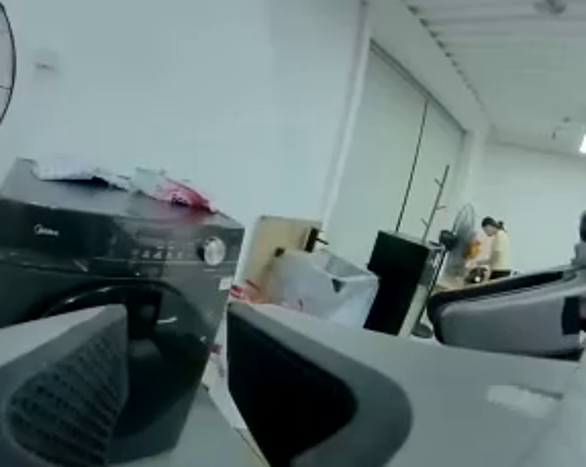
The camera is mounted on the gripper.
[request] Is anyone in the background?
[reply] Yes, a person in a light yellow top is at the back of the room.
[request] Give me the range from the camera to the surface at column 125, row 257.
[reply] ~57.1 centimetres
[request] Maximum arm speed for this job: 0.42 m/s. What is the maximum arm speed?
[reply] The maximum arm speed is 0.42 m/s.
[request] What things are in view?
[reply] Washing machine, cloths or bags, bin, coat stand, fan, person, gripper jaws.
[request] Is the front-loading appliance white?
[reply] No, it's dark grey.
